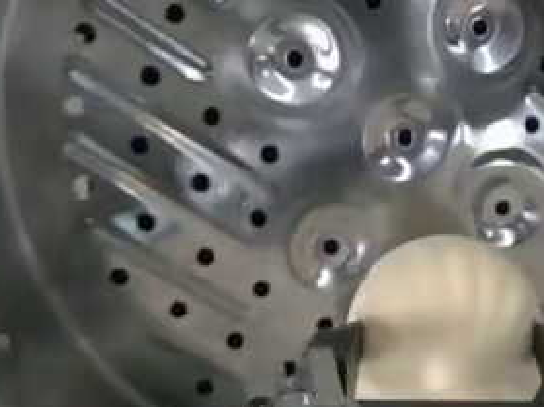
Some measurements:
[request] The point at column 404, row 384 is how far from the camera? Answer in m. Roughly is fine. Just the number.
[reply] 0.22
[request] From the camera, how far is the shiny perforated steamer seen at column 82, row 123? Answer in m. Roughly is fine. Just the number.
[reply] 0.24
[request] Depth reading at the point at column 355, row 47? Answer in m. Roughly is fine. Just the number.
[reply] 0.23
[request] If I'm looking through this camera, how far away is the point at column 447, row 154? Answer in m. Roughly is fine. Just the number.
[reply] 0.24
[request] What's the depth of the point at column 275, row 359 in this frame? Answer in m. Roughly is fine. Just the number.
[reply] 0.26
